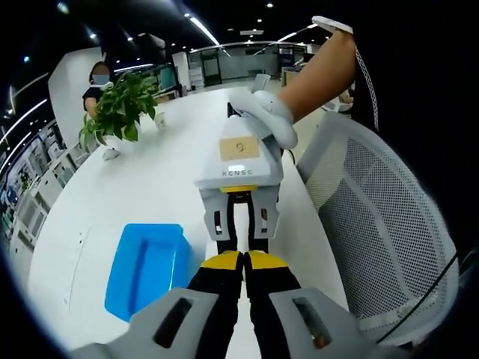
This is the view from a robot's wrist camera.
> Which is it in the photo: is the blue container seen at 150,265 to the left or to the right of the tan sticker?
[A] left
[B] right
A
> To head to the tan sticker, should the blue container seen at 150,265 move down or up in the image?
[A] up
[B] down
A
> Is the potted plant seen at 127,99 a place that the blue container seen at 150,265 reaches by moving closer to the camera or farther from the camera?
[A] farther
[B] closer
A
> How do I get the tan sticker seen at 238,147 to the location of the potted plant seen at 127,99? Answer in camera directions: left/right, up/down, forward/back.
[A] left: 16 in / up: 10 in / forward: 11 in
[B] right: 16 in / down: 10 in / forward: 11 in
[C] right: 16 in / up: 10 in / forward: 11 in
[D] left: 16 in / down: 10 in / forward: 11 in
A
